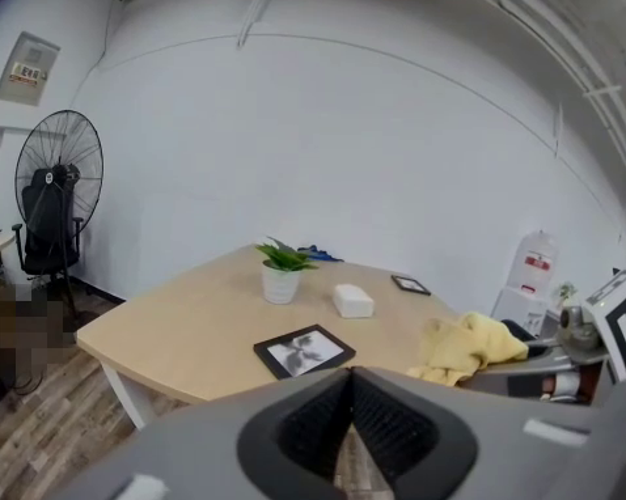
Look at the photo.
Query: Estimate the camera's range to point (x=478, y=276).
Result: Around 109.9 cm.
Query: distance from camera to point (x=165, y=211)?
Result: Around 124.9 cm.
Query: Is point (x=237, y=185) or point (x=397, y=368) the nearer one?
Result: Point (x=397, y=368).
